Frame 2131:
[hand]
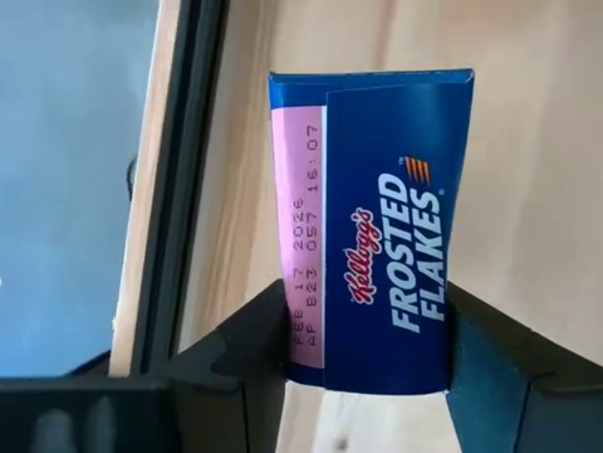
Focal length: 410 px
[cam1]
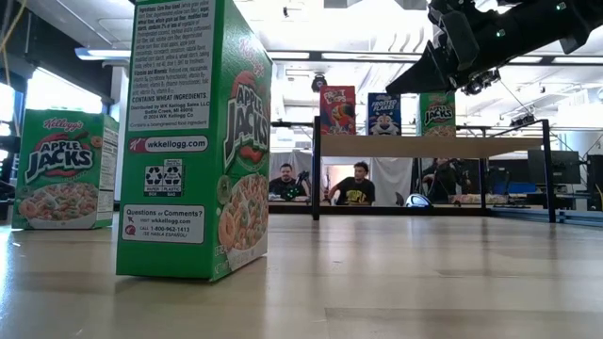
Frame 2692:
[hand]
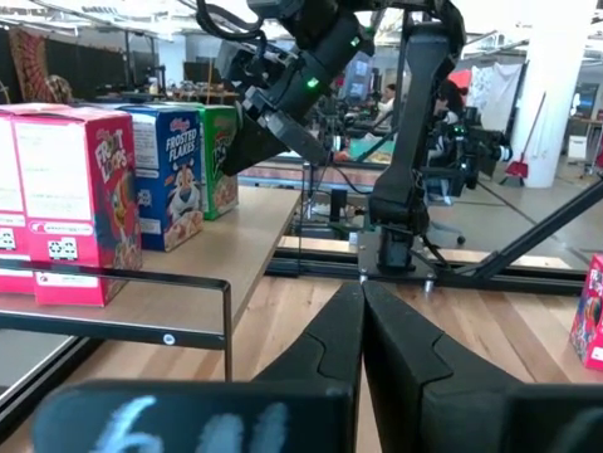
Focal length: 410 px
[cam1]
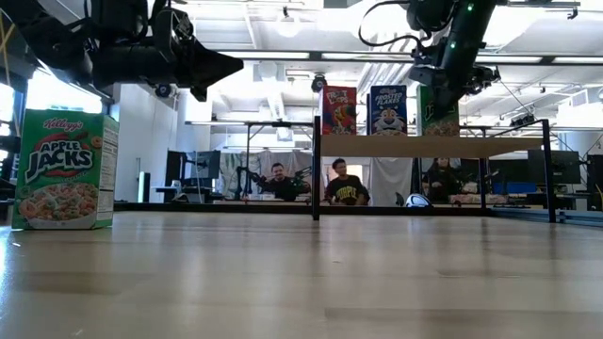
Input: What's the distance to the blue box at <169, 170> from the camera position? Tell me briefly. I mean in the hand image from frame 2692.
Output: 14.2 inches from the camera.
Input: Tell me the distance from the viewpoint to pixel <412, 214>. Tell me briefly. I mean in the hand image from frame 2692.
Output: Roughly 24.7 inches.
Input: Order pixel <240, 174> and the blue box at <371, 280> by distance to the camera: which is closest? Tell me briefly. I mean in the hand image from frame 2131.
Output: Closer: the blue box at <371, 280>
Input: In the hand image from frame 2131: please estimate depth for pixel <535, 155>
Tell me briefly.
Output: Roughly 8.3 inches.
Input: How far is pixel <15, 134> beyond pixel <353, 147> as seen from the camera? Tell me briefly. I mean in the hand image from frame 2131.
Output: 26.8 inches farther.
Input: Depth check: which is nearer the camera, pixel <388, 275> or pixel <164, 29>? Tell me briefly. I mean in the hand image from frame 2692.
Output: Looks like pixel <388, 275>.
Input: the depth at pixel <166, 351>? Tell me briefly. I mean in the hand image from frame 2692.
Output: It's 18.8 inches away.
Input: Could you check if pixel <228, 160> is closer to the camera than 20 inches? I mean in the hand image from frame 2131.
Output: Yes.
